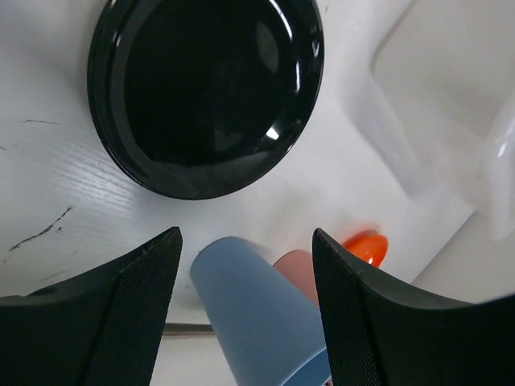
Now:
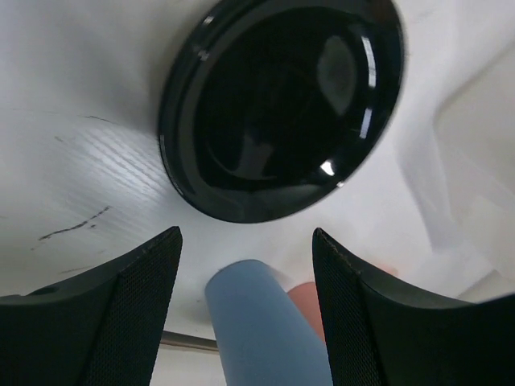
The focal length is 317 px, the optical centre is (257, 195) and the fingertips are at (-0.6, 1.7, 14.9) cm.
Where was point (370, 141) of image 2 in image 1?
[309, 99]
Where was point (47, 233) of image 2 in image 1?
[16, 243]
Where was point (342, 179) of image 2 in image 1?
[293, 141]
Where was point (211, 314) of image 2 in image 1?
[202, 299]
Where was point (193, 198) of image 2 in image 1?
[148, 182]
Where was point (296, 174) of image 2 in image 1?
[245, 144]
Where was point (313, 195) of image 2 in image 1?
[267, 161]
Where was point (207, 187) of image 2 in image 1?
[158, 169]
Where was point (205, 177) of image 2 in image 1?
[153, 159]
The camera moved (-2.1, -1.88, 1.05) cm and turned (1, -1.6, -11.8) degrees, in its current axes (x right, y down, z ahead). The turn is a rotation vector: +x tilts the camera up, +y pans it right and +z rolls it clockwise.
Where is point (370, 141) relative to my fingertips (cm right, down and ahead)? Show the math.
Same point in image 1: (309, 99)
Lens distortion: small
With the camera's turn undone = (309, 99) rotated by (-1, 1.6, 11.8) degrees = (336, 118)
Shift in x = 336 - 370 = -34 px
Pixels from centre = 336 - 257 = 79 px
Depth = (focal length * move right - pixels from centre * move ahead) / shift = (317 * (-2.1) - 79 * 1.05) / (-34) = (-665.7 - 82.95) / (-34) = -748.65 / (-34) = 22.0 cm
Right of the camera = (x - centre x) * depth / focal length = (370 - 257) * 22.0 / 317 = 7.8 cm
Down from the camera = (y - centre y) * depth / focal length = (141 - 195) * 22.0 / 317 = -3.7 cm
Offset = (right, down, depth) - fingertips = (7.8, -3.7, 22.0) - (-0.6, 1.7, 14.9) = (8.4, -5.4, 7.1) cm
Between the fingers? no
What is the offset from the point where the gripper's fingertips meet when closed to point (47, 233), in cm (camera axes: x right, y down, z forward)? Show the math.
Same point in image 1: (16, 243)
Lens distortion: small
With the camera's turn undone = (16, 243) rotated by (-1, 1.6, 11.8) degrees = (24, 199)
Shift in y = 199 - 233 = -34 px
Pixels from centre = 199 - 195 = 4 px
Depth = (focal length * move down - pixels from centre * move ahead) / shift = (317 * (-1.88) - 4 * 1.05) / (-34) = (-595.96 - 4.2) / (-34) = -600.16 / (-34) = 17.7 cm
Right of the camera = (x - centre x) * depth / focal length = (47 - 257) * 17.7 / 317 = -11.7 cm
Down from the camera = (y - centre y) * depth / focal length = (233 - 195) * 17.7 / 317 = 2.1 cm
Offset = (right, down, depth) - fingertips = (-11.7, 2.1, 17.7) - (-0.6, 1.7, 14.9) = (-11.1, 0.4, 2.8) cm
Between the fingers? no
